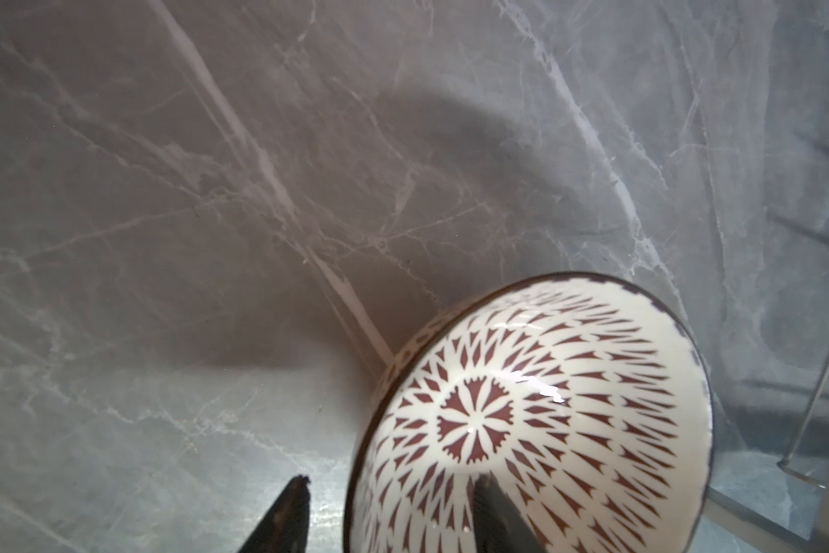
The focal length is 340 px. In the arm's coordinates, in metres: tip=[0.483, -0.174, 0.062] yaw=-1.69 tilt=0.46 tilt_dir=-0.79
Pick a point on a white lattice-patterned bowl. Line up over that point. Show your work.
White lattice-patterned bowl: pixel (550, 424)
Where the gripper would land: (379, 462)
Offset right in the image ≈ 0.073 m
Offset up in the image ≈ -0.002 m
Image right, in the arm's axes = (cos(yaw), sin(yaw)) = (cos(-1.69), sin(-1.69)) = (-0.119, -0.993)
Image up, in the arm's axes = (-sin(yaw), cos(yaw)) = (0.993, -0.119)
Move = offset right · image right + offset up · image up = 0.073 · (-0.119, -0.993) + (-0.002) · (0.993, -0.119) = (-0.011, -0.072) m
New position = tip + move = (0.483, -0.174) + (-0.011, -0.072) = (0.472, -0.246) m
Length of the move = √((-0.011)² + (-0.072)²) = 0.073 m
Already lined up (within 0.02 m)? 0.073 ≥ 0.02, so no
